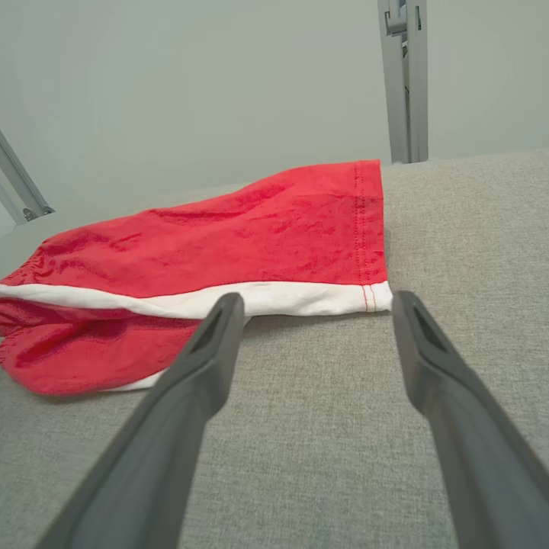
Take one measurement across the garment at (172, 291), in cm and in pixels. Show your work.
True size: about 27.9 cm
Endpoints: (1, 338), (384, 233)
Size in pixels = sqrt((384 - 1)^2 + (338 - 233)^2) = 397 px
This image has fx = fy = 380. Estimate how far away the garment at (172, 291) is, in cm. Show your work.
Distance = focal length * true size / size in pixels = 380 * 27.9 / 397 = 26.7 cm
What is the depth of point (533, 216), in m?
0.284
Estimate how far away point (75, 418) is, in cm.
22.9
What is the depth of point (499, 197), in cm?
31.7
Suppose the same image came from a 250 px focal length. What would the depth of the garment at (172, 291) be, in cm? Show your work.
Distance = focal length * true size / size in pixels = 250 * 27.9 / 397 = 17.6 cm
